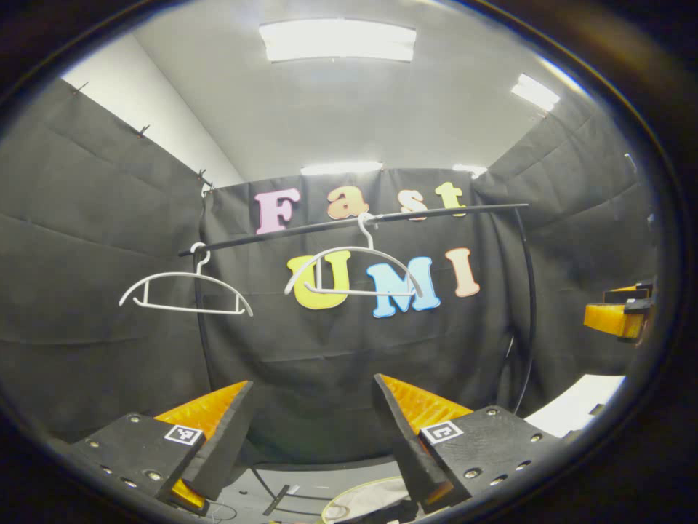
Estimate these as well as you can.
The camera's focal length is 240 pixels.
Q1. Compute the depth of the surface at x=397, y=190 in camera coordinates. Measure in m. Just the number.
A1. 1.378

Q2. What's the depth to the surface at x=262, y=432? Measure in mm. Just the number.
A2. 873

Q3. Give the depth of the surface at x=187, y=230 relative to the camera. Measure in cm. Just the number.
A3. 112.9

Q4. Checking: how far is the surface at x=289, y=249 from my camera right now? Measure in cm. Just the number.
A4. 124.5

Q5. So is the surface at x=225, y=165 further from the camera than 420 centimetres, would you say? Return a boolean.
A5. False

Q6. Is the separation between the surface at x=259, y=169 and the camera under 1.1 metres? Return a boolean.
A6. False

